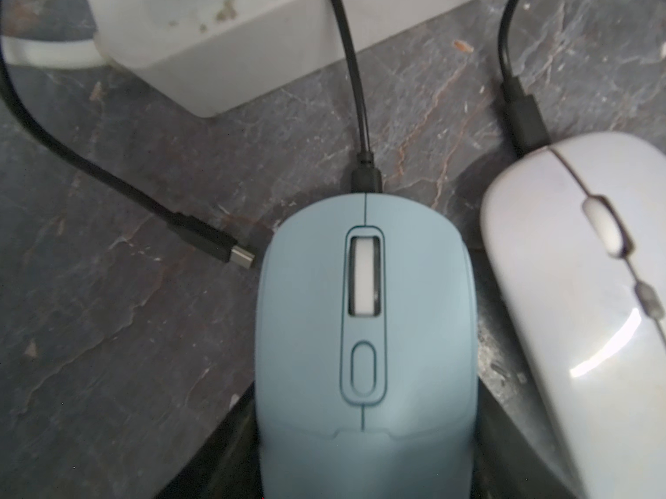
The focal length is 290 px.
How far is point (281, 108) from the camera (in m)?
0.100
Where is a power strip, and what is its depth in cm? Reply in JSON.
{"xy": [217, 44], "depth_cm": 7.5}
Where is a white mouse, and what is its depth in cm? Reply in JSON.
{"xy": [644, 335], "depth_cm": 7.0}
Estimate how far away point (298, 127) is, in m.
0.100
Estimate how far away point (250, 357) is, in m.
0.100
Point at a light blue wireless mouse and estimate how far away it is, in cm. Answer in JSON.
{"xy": [366, 351], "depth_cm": 6.6}
